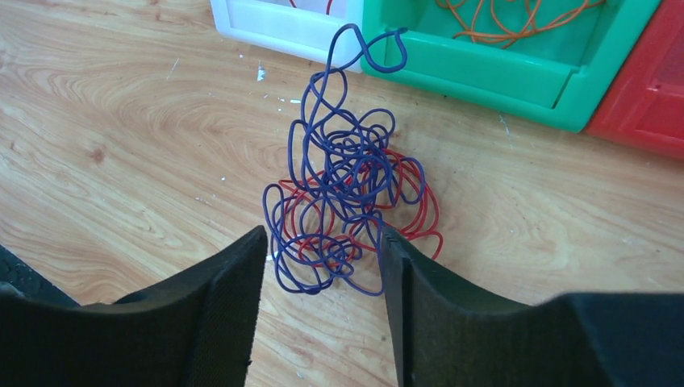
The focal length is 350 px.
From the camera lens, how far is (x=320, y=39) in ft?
0.692

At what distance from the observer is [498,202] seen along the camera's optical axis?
0.637 ft

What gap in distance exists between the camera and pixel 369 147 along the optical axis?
0.212 m

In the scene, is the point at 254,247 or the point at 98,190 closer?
the point at 254,247

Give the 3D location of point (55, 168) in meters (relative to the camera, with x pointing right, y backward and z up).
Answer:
(-0.272, -0.329, 0.022)

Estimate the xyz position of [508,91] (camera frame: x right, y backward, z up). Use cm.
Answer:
(8.4, -17.1, 5.0)

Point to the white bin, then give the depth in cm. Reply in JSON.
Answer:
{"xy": [282, 28], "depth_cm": 22.2}

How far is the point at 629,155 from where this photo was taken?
0.178 m

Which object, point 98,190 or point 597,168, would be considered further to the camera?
point 98,190

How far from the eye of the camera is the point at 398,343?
9.5 cm

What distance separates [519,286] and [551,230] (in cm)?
3.4

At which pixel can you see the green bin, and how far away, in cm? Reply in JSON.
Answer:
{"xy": [484, 72], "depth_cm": 17.2}

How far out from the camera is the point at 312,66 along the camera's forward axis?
0.256m

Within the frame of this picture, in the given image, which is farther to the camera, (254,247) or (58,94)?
(58,94)

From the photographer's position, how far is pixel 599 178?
0.180 m

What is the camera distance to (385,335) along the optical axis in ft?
0.651

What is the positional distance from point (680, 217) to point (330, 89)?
207 millimetres

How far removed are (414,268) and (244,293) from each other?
50mm

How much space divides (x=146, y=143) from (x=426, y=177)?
0.775ft
